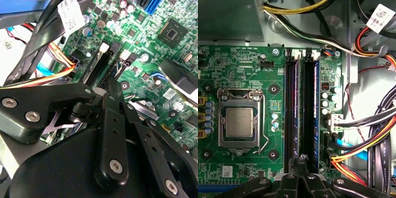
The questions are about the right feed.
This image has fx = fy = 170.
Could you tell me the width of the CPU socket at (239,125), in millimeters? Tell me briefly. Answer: 49 mm or so.
